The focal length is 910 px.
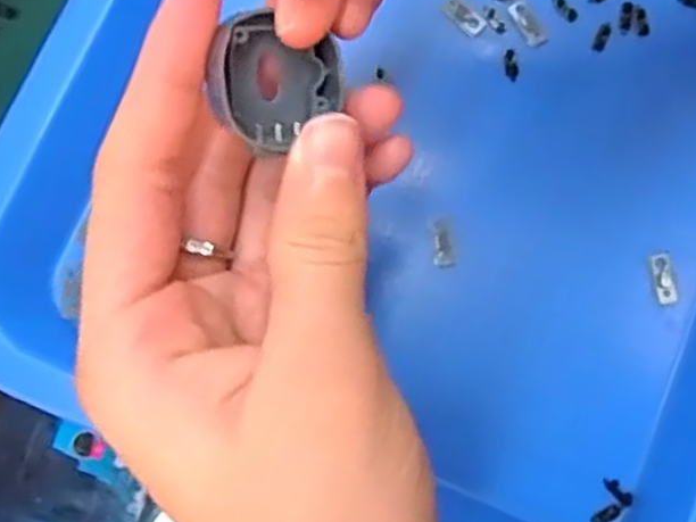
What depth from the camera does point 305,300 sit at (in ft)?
0.562

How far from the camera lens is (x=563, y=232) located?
0.293 metres

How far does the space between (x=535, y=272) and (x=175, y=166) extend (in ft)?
0.476

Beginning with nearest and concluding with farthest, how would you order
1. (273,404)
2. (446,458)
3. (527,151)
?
(273,404) < (446,458) < (527,151)

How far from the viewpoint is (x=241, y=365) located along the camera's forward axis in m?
0.180

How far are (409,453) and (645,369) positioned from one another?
5.21 inches

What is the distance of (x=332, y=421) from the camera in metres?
0.166

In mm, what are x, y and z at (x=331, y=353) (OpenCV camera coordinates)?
(-3, 17, 169)

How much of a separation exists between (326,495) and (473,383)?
0.118 metres

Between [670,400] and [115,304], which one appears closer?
[115,304]

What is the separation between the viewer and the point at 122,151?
17.7 centimetres

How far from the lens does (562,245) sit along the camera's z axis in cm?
29.2

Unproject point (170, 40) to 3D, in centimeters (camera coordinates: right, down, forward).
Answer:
(-3.4, -4.3, 17.8)

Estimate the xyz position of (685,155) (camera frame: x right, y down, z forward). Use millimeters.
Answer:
(111, -35, 289)

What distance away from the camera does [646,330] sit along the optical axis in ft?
0.930

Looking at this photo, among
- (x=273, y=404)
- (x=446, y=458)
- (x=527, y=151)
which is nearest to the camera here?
(x=273, y=404)

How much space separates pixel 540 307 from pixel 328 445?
13.9cm

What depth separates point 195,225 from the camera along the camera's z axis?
19.8 cm

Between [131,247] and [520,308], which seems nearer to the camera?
[131,247]

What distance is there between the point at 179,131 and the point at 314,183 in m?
0.028

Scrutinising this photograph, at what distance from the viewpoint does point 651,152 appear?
0.291 metres
